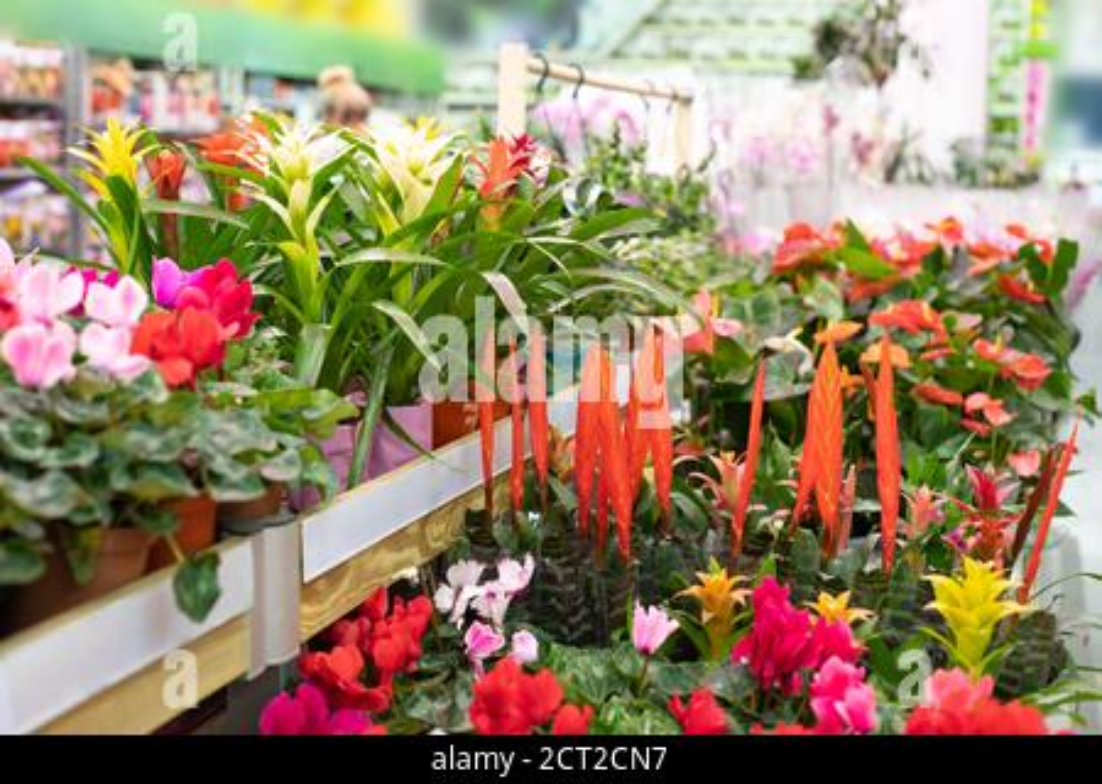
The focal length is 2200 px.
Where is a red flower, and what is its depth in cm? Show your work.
Pixel: (970, 709)
Endpoints: (919, 706), (1044, 719)
Size in pixels = sqrt((1044 - 919)**2 + (719 - 706)**2) = 126 px
True size ~ 9.8 cm
Distance from the camera = focal length * true size / size in pixels = 2200 * 9.8 / 126 = 171.1 cm
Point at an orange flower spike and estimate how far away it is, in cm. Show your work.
Pixel: (887, 452)
Endpoints: (885, 334), (890, 572)
Size in pixels = sqrt((890 - 885)**2 + (572 - 334)**2) = 238 px
True size ~ 22.9 cm
Distance from the camera = focal length * true size / size in pixels = 2200 * 22.9 / 238 = 211.7 cm
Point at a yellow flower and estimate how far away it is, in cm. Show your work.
Pixel: (973, 611)
Endpoints: (968, 670), (975, 562)
Size in pixels = sqrt((975 - 968)**2 + (670 - 562)**2) = 108 px
True size ~ 9.8 cm
Distance from the camera = focal length * true size / size in pixels = 2200 * 9.8 / 108 = 199.6 cm
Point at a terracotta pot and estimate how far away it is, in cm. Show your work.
Pixel: (187, 530)
Endpoints: (153, 572), (211, 498)
Size in pixels = sqrt((211 - 153)**2 + (572 - 498)**2) = 94 px
True size ~ 7.4 cm
Distance from the camera = focal length * true size / size in pixels = 2200 * 7.4 / 94 = 173.2 cm
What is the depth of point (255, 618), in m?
1.800
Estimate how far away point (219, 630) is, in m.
1.748
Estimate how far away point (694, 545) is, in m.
2.226
